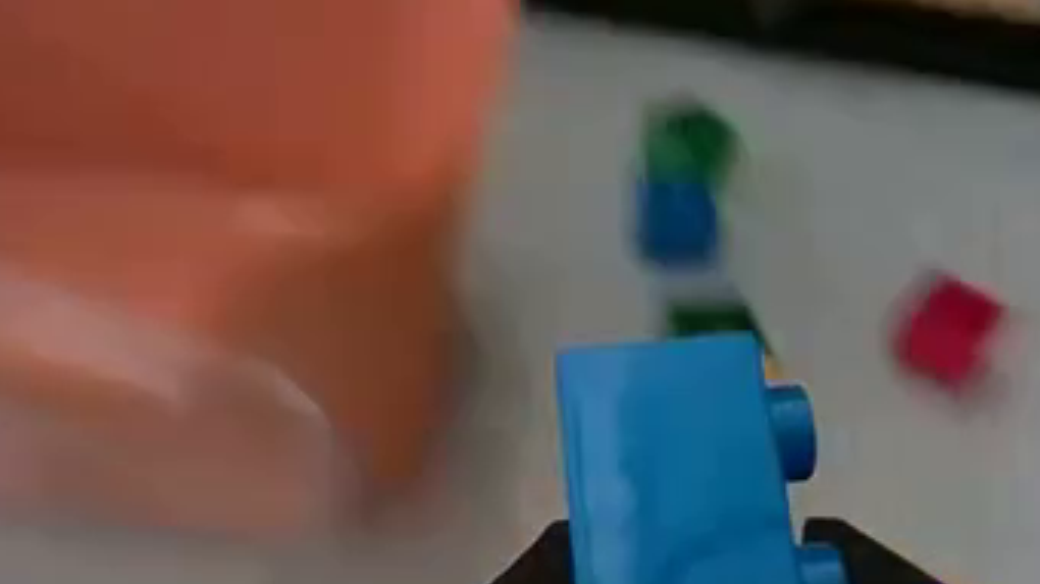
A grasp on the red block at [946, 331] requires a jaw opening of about 3.0 cm.
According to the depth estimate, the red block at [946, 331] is 35.5 cm from the camera.
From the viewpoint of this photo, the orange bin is 37.4 cm away.
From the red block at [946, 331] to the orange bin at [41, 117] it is 34.7 cm.
